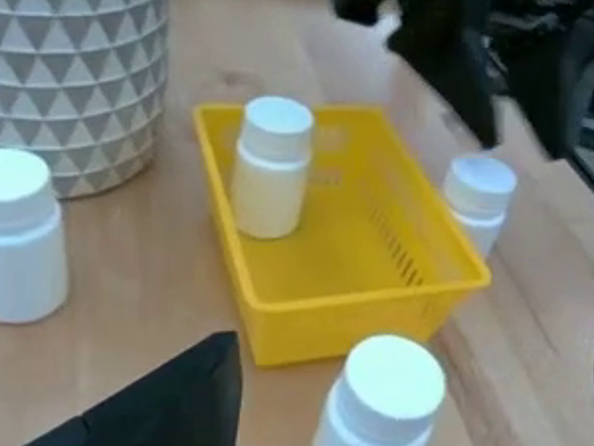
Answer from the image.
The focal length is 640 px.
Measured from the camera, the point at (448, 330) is 340 millimeters away.
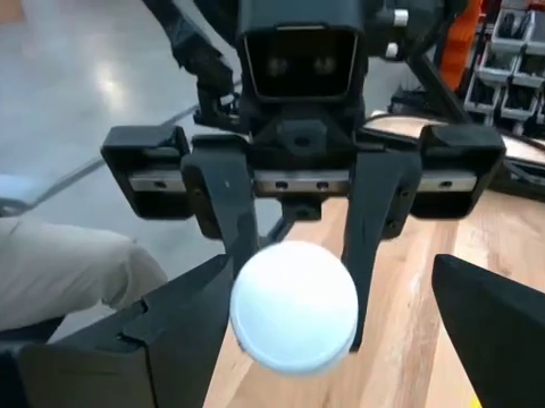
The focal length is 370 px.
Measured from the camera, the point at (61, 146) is 2377 millimeters away.
